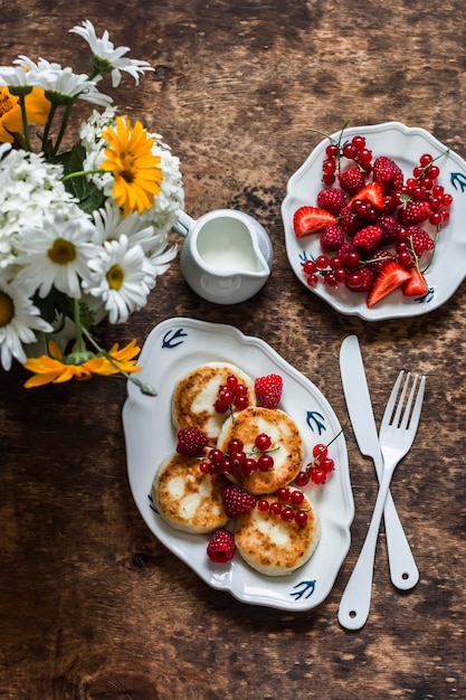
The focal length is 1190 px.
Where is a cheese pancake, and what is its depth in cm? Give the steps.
Location: (277, 450)
Endpoints: (247, 408), (283, 485)
Apparent size = √((283 - 247)² + (485 - 408)²) = 85 px
Physical size ≈ 6.5 cm
Depth = focal length · physical size / apparent size = 1190 · 6.5 / 85 = 91.0 cm
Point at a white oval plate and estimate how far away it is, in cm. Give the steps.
Location: (161, 441)
Endpoints: (161, 324), (317, 604)
Apparent size = √((317 - 161)² + (604 - 324)²) = 321 px
Physical size ≈ 24.8 cm
Depth = focal length · physical size / apparent size = 1190 · 24.8 / 321 = 91.9 cm
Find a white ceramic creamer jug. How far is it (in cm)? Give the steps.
Location: (225, 255)
Endpoints: (183, 211), (257, 291)
Apparent size = √((257 - 183)² + (291 - 211)²) = 109 px
Physical size ≈ 8.3 cm
Depth = focal length · physical size / apparent size = 1190 · 8.3 / 109 = 90.6 cm
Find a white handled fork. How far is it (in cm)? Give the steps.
Location: (392, 454)
Endpoints: (348, 628), (410, 376)
Apparent size = √((410 - 348)² + (628 - 376)²) = 260 px
Physical size ≈ 20.4 cm
Depth = focal length · physical size / apparent size = 1190 · 20.4 / 260 = 93.4 cm
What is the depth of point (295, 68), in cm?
97.9
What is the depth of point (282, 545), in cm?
90.6
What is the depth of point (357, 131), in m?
0.95
